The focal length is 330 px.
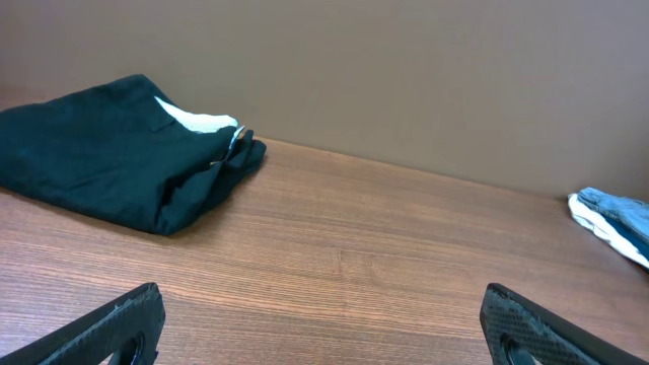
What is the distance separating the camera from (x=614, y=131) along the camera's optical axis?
643 millimetres

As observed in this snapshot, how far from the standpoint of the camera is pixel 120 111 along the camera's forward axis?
46.3cm

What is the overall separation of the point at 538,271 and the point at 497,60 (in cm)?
34.6

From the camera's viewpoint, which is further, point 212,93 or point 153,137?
point 212,93

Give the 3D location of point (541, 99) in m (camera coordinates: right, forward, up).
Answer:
(0.395, 0.598, 0.154)

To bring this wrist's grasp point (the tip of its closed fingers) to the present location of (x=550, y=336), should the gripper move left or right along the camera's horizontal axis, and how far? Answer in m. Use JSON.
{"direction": "right", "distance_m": 0.047}

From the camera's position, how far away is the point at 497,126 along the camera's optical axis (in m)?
0.62

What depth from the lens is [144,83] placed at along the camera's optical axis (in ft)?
1.67

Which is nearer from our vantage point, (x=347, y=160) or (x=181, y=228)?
(x=181, y=228)

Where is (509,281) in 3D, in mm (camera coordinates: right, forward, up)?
(238, 422, -126)

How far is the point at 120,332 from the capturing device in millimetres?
76

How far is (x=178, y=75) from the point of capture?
1.765 feet

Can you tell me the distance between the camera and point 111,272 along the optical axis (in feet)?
0.94

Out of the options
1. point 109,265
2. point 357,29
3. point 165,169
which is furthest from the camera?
point 357,29

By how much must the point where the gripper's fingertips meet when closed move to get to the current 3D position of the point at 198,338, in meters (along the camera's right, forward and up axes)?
(-0.099, 0.161, -0.087)

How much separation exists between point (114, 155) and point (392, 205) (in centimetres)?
38.3

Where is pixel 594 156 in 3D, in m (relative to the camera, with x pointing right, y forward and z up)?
(0.557, 0.673, 0.056)

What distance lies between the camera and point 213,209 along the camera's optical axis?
15.59 inches

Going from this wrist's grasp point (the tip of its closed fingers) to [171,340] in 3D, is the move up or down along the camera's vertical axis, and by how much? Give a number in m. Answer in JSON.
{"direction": "down", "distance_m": 0.086}

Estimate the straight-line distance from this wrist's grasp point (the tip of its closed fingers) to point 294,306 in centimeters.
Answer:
22.7

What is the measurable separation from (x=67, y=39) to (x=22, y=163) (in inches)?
11.01

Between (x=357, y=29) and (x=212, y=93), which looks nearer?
(x=357, y=29)

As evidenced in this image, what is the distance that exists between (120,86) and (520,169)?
0.74 metres

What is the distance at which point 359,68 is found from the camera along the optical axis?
549mm

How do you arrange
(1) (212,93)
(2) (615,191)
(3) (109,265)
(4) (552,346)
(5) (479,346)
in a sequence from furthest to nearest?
(2) (615,191) > (1) (212,93) > (5) (479,346) > (3) (109,265) > (4) (552,346)

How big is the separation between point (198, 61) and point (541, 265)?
2.000 feet

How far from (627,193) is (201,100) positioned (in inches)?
36.28
